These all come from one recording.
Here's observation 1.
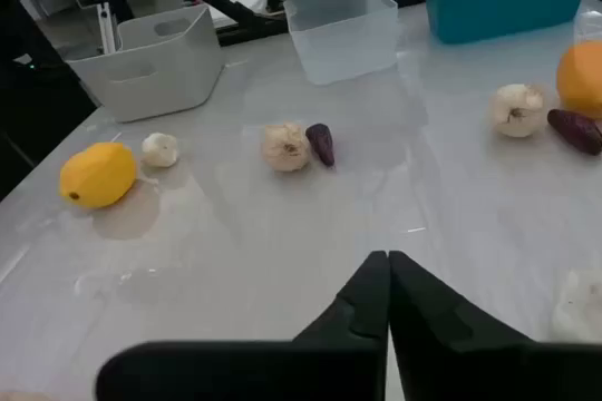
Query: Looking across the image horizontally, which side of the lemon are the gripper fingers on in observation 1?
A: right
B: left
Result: A
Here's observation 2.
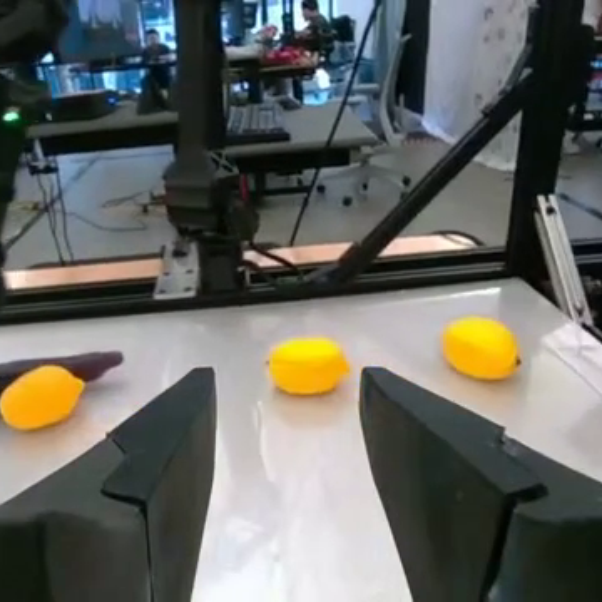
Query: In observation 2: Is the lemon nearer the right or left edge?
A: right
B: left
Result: A
